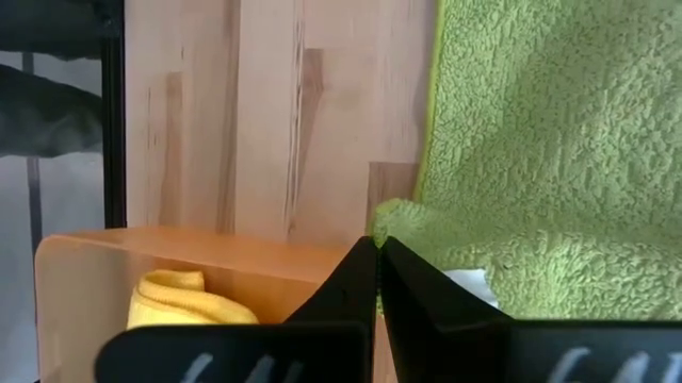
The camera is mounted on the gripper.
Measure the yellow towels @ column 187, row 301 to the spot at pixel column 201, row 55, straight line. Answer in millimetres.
Approximately 155 millimeters.
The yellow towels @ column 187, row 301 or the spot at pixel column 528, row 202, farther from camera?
The yellow towels @ column 187, row 301.
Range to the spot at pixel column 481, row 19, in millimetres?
Approximately 169 millimeters.
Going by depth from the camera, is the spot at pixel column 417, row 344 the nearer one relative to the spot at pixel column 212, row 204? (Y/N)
Y.
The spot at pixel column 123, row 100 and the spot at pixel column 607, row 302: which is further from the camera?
The spot at pixel column 123, row 100.
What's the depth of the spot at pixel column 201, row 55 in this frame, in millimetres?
Approximately 218 millimeters.
